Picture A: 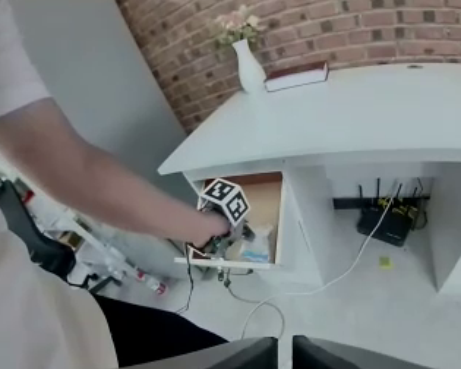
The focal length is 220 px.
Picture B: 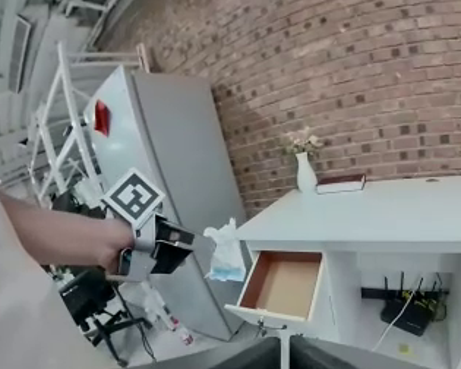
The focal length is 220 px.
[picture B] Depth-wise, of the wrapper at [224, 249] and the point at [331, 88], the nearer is the wrapper at [224, 249].
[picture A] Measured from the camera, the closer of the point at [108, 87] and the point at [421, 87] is the point at [421, 87].
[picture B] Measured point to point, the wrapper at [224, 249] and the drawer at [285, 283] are 57.3 centimeters apart.
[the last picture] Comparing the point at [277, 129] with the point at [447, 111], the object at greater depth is the point at [277, 129].
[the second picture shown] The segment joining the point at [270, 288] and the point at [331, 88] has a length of 101.6 centimeters.
